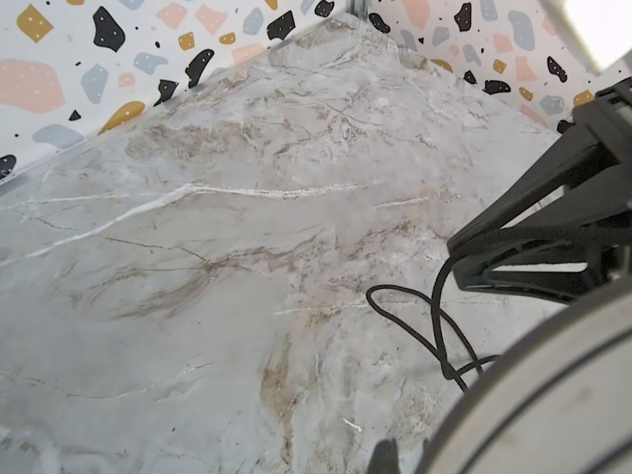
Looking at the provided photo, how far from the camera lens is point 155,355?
1.265ft

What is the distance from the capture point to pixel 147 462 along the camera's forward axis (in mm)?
341

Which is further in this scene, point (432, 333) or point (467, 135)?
point (467, 135)

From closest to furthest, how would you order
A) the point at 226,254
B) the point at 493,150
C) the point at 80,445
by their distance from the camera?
the point at 80,445
the point at 226,254
the point at 493,150

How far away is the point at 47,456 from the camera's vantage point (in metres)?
0.348

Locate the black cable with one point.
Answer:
(568, 231)

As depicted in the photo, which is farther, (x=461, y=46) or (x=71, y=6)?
(x=461, y=46)

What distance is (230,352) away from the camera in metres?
0.383

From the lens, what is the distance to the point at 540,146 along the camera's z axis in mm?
533

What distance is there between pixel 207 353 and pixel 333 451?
13.2 cm

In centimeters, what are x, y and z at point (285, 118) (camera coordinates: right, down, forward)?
(-3.3, -14.2, 55.1)

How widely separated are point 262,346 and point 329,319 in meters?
0.062

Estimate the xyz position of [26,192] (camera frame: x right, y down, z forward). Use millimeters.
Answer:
(-269, -41, 482)

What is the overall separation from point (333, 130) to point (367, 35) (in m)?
0.229

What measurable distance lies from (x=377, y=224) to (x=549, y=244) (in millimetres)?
305

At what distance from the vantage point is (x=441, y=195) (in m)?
0.481

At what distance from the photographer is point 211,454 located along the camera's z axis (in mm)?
340

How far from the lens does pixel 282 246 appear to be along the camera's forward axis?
44.4cm
